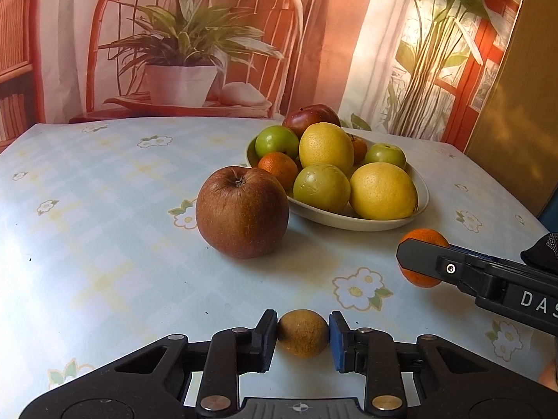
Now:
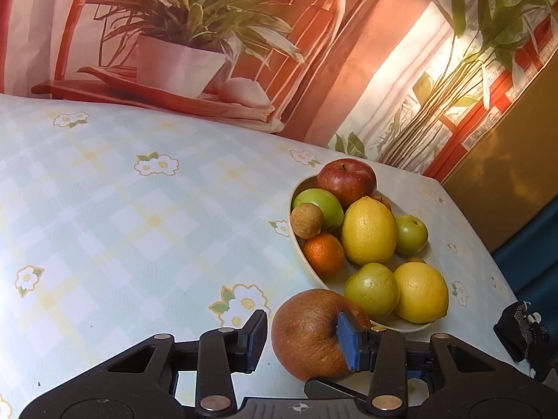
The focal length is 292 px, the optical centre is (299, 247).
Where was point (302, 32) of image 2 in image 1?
[273, 33]
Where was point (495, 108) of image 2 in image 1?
[489, 61]
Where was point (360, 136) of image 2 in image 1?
[362, 116]
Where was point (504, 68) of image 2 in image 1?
[480, 18]
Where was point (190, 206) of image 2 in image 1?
[175, 159]
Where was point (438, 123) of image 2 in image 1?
[435, 88]
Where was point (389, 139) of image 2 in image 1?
[393, 114]
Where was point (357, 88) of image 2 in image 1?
[341, 70]
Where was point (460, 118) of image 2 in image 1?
[457, 79]
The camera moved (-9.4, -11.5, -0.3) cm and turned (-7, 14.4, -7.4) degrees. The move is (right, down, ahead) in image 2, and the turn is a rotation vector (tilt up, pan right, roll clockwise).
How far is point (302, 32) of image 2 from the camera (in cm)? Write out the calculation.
In image 1: (273, 33)
Lens distortion: too large to triangulate
Depth: about 35.2 cm
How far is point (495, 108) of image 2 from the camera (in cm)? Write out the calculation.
In image 1: (489, 61)
Lens distortion: too large to triangulate
Depth: about 54.1 cm
